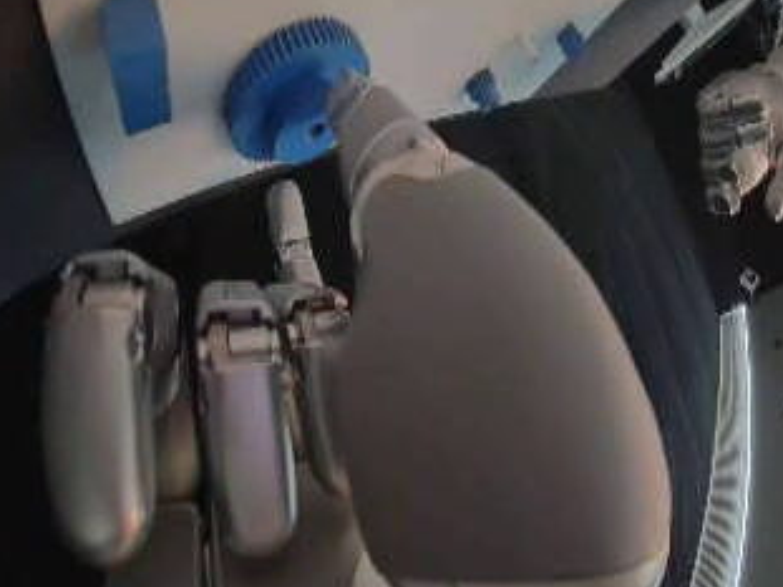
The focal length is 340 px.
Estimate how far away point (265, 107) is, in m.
0.112
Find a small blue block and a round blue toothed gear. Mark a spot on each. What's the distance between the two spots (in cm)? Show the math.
Small blue block: at (137, 46), depth ~ 5.1 cm
Round blue toothed gear: at (290, 86), depth ~ 10.9 cm
Difference across the image ~ 2.0 cm
Depth difference = 10.9 - 5.1 = 5.8 cm
Total distance = sqrt(difference across the image**2 + depth difference**2) = sqrt(2.0**2 + 5.8**2) = 6.1 cm
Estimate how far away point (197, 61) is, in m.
0.089
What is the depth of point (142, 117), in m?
0.063
